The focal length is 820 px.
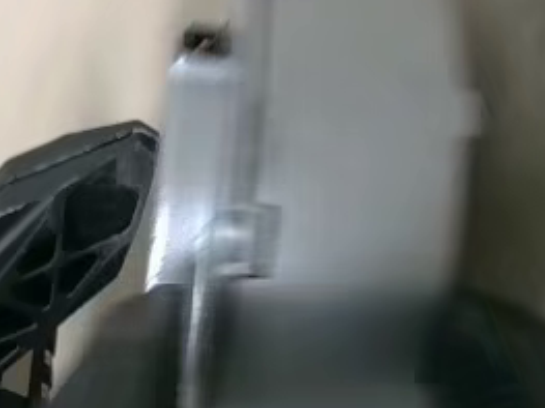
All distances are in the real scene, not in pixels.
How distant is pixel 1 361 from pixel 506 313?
0.374 ft

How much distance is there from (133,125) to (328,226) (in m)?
0.067

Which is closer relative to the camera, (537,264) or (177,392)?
(177,392)

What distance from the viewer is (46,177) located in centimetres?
14.7

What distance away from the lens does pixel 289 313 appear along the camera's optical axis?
3.43 inches

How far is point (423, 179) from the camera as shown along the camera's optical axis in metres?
0.087

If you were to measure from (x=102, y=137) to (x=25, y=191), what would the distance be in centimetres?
1.8

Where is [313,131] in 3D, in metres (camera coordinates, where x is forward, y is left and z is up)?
(0.086, -0.004, 0.007)

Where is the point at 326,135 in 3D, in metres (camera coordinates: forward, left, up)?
(0.086, -0.006, 0.007)

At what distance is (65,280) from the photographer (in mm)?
154

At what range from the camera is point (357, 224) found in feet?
0.282

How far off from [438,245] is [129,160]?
0.071 metres

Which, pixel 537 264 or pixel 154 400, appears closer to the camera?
pixel 154 400

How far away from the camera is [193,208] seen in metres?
0.089

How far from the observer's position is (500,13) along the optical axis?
124 mm

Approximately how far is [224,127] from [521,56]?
5.2 centimetres

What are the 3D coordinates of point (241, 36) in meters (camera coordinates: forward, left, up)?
(0.092, 0.003, 0.019)

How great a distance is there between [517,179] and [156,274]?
5.5cm

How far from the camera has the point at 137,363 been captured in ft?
0.241

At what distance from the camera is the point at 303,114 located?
3.42 inches
